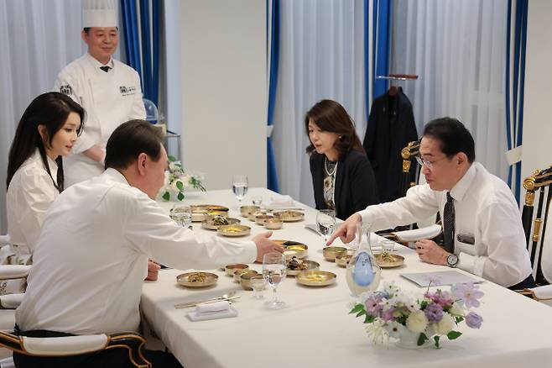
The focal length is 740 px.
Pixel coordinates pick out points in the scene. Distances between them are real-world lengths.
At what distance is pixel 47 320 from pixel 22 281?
2.88 feet

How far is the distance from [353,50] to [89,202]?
4.21 metres

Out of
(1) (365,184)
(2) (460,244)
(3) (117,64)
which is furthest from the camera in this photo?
(3) (117,64)

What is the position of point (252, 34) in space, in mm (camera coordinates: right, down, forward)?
(-179, -1122, 5574)

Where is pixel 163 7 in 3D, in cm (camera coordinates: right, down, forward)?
(-86, -134, 564)

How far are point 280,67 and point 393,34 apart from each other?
100 centimetres

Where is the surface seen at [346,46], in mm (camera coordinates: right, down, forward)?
(579, -1133, 6145)

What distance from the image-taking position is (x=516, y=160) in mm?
4824

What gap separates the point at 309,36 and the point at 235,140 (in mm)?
1102

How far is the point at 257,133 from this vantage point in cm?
572

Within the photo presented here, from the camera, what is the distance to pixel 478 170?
299 cm

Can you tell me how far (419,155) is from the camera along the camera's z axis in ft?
13.1

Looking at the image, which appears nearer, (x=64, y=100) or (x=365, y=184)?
(x=64, y=100)

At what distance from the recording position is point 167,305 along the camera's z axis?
7.63 ft

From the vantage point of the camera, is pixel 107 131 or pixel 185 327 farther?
pixel 107 131

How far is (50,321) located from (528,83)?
339 cm

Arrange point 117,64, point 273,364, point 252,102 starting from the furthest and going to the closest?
point 252,102 > point 117,64 > point 273,364

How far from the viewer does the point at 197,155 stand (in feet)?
18.2

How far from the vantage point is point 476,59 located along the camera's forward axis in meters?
5.21

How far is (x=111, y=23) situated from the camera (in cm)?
470

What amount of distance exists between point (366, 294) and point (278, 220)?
1507 mm

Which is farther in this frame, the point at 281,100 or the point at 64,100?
the point at 281,100

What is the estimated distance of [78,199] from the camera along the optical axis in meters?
2.34
